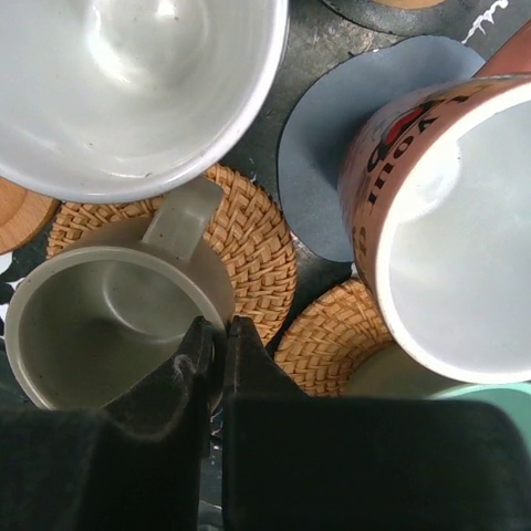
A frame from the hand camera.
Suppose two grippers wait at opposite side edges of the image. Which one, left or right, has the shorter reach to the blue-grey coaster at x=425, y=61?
right
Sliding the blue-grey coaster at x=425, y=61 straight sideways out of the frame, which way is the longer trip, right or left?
left
